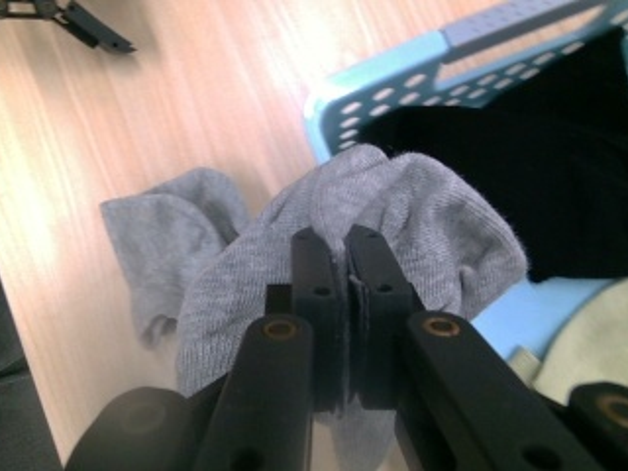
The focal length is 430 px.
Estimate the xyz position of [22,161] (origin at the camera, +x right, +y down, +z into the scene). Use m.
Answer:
(-0.183, -0.046, 0.258)

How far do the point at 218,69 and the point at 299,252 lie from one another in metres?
0.202

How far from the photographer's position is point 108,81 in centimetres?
26.1

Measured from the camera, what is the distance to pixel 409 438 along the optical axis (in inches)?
2.91

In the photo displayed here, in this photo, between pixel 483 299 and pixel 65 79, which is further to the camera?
pixel 65 79

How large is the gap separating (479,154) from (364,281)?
7.28 inches

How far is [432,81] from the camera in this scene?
0.194 metres

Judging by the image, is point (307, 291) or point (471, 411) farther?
point (307, 291)

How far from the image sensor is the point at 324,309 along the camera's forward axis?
78mm

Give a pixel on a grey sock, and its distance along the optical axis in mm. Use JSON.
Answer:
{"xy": [391, 222], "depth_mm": 126}

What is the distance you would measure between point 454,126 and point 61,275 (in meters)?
0.245

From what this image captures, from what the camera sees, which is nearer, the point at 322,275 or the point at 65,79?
the point at 322,275

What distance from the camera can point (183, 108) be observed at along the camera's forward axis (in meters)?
0.259

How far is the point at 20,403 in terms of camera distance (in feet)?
1.175

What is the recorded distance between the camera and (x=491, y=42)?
0.591ft

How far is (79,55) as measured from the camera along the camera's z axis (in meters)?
0.263

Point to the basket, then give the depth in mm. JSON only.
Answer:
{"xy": [371, 112], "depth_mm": 200}

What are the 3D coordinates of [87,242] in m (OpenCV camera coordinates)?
(-0.138, 0.004, 0.253)

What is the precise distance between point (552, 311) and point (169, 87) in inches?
10.22
